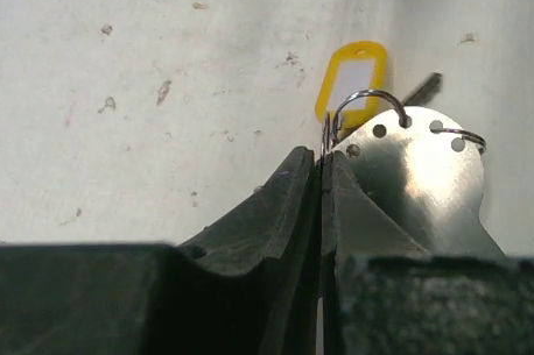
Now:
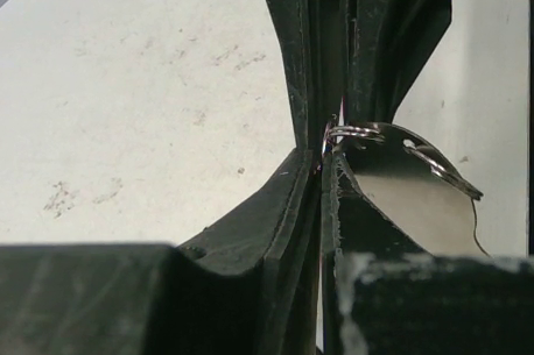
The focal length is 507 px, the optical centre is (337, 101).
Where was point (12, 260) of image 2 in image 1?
on the gripper
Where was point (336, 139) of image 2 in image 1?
moved
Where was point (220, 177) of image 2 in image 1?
[71, 39]
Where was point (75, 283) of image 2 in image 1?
on the gripper
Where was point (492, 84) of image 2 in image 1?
out of view
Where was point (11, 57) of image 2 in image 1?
out of view
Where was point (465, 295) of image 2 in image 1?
on the gripper
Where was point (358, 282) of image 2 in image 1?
on the gripper
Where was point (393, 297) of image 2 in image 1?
on the gripper
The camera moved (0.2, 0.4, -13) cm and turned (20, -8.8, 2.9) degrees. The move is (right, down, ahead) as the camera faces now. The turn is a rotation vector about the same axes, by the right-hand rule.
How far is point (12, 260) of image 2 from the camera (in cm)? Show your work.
Match in image 1: it moves with the camera, so can't triangulate
Depth ≈ 3.3 cm
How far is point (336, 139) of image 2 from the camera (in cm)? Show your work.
Match in image 1: it moved, so can't triangulate
Depth ≈ 14.9 cm
